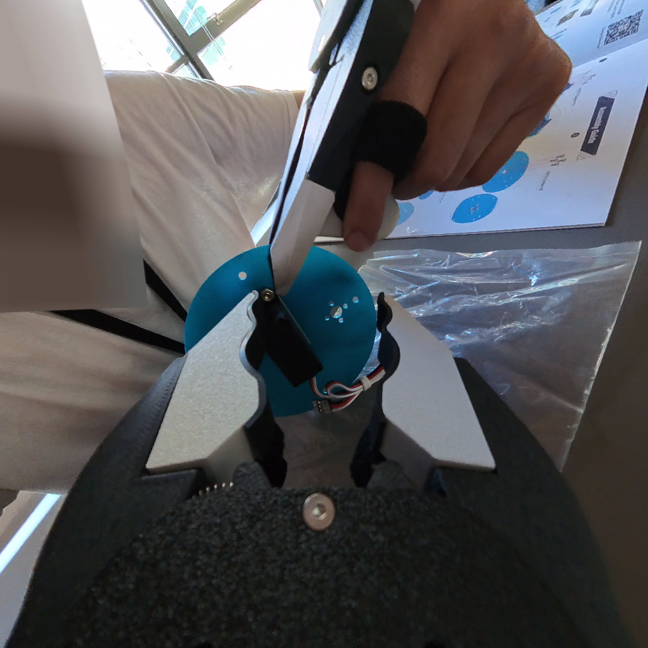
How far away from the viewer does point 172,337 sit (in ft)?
1.114

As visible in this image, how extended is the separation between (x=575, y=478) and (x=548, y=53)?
0.174 meters

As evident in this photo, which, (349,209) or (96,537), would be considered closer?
(96,537)

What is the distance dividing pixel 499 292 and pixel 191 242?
0.340 metres

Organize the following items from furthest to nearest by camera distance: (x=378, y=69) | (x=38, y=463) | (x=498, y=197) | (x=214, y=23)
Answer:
(x=214, y=23) → (x=38, y=463) → (x=498, y=197) → (x=378, y=69)

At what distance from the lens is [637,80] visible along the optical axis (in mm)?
214

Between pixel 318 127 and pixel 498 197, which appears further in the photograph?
pixel 498 197

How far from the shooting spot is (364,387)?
0.551 ft

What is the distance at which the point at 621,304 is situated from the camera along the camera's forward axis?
13.8cm

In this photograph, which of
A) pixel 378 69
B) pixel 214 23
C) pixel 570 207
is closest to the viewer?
pixel 378 69

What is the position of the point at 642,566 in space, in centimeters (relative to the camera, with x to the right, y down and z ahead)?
(10.9, 8.3, 9.3)

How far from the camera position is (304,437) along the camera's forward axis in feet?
0.644

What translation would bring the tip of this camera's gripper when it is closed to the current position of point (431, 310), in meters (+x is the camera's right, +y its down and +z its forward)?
(0.080, 0.005, 0.047)

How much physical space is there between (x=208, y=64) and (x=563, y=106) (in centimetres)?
218.5

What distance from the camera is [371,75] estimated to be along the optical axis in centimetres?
9.3

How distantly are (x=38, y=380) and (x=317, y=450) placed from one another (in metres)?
0.258

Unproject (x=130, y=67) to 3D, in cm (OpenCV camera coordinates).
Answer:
(-104.4, -138.1, 146.4)

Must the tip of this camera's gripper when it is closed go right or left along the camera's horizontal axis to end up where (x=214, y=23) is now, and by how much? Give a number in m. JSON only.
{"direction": "left", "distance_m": 0.637}

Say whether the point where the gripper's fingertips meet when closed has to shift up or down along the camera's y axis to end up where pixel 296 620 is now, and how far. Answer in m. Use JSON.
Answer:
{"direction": "down", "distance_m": 0.057}

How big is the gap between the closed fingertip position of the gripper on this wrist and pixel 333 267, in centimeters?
1.9

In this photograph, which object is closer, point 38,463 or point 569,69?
point 569,69

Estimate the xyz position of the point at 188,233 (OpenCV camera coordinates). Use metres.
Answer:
(-0.170, -0.114, 0.341)

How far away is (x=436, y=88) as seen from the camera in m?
0.111

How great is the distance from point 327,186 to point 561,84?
11.2cm

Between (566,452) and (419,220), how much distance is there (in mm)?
217

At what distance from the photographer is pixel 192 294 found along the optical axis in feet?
1.161

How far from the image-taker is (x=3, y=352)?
225 mm
